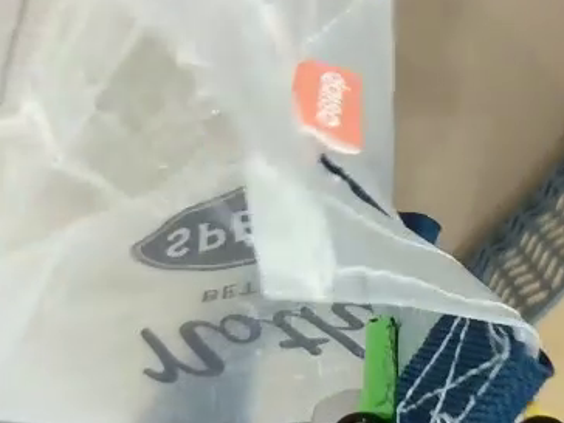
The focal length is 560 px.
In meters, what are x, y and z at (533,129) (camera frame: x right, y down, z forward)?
(0.175, -0.059, 0.366)

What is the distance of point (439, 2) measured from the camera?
35.1 cm

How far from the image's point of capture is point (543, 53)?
1.148ft

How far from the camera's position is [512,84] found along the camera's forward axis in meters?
0.359

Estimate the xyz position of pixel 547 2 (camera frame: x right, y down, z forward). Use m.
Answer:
(0.179, -0.145, 0.339)

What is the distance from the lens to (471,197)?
1.261 ft

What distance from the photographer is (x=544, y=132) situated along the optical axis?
0.365 meters

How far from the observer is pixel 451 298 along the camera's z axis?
10.0cm

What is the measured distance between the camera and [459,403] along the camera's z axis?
0.299ft

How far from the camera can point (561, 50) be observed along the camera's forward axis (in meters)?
0.347

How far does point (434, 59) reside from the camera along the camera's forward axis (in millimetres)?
362
